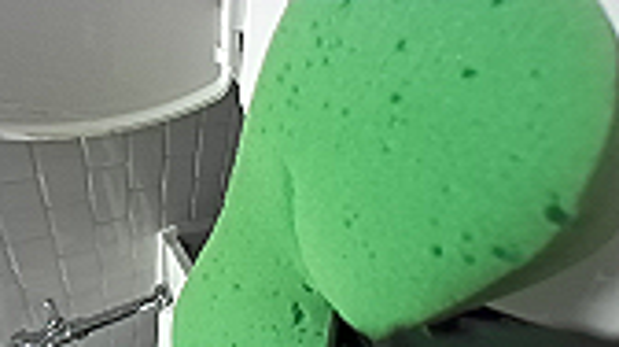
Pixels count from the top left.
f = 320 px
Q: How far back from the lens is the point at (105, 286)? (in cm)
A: 89.4
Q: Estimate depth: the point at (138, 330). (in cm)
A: 112.8
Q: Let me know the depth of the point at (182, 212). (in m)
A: 0.907
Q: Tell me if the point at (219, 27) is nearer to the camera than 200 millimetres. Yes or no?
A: No.
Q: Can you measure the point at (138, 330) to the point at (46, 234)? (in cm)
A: 59.4
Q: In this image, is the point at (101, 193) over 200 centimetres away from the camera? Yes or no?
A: No.
